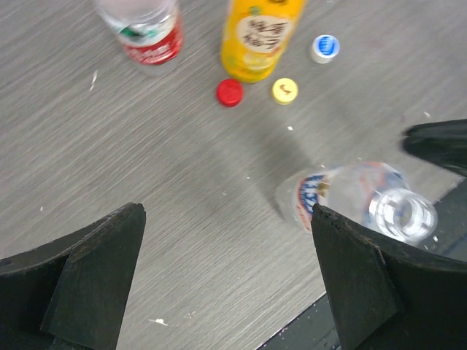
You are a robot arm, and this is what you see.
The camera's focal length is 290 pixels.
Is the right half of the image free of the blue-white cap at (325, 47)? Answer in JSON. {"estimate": "no"}
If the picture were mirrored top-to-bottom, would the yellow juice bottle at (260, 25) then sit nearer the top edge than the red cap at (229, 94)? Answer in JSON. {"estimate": "no"}
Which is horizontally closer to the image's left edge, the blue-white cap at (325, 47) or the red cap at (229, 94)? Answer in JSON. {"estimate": "the red cap"}
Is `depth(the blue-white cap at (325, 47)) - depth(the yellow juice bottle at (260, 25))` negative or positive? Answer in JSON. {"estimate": "positive"}
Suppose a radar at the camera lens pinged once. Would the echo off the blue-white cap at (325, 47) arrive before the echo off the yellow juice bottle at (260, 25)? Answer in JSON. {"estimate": "no"}
